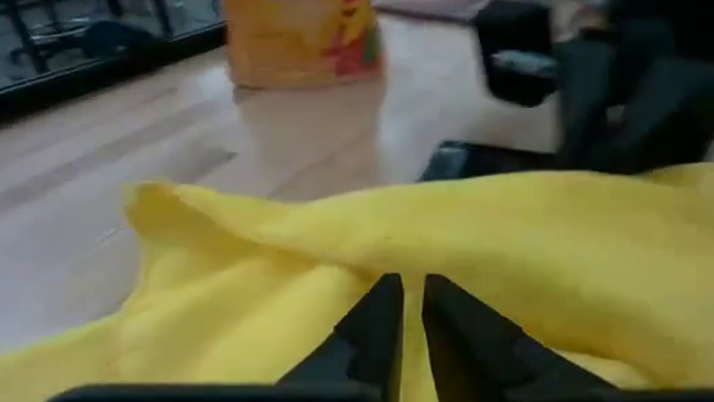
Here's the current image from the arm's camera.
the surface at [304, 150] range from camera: 28 cm
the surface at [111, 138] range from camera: 32 cm
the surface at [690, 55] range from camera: 20 cm
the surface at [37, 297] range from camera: 19 cm
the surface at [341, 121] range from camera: 31 cm
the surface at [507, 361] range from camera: 6 cm
